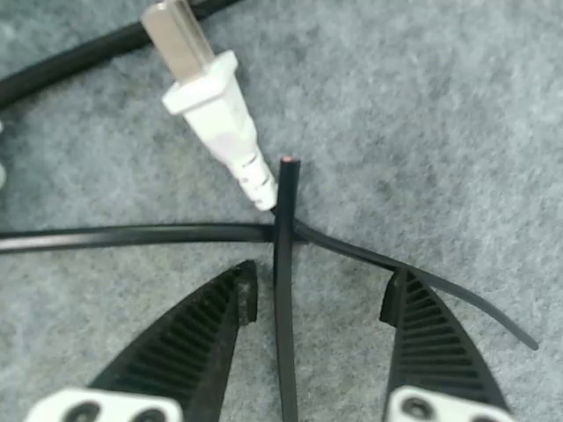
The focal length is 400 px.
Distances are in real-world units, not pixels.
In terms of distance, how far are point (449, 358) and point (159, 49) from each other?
0.301ft

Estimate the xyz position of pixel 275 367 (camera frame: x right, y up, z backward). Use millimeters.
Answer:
(-5, -52, -133)

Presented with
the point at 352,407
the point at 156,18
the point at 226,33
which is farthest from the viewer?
the point at 352,407

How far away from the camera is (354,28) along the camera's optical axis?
0.364ft

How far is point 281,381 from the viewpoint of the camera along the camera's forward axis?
0.131 metres

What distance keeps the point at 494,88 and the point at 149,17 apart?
4.13 inches

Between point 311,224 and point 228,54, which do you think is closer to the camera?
point 228,54

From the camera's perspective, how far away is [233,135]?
93mm

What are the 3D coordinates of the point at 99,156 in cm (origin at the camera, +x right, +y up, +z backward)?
(-4.9, 1.4, -10.2)

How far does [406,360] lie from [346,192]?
53 mm

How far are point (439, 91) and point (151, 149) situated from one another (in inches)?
3.42

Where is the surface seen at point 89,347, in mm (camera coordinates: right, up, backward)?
(-58, -39, -115)

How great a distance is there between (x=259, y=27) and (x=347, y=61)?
2.6cm

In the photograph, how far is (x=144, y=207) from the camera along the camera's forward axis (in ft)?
0.356

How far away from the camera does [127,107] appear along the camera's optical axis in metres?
0.101

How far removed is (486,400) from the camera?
7.8 centimetres

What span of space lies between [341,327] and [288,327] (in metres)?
0.021

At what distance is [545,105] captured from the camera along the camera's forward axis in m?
0.134

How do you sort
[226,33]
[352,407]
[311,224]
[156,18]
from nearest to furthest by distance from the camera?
1. [156,18]
2. [226,33]
3. [311,224]
4. [352,407]

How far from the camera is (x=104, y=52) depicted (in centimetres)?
9.5

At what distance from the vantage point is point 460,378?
0.274 ft

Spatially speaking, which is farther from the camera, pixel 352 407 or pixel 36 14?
pixel 352 407

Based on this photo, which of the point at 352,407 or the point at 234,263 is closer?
the point at 234,263
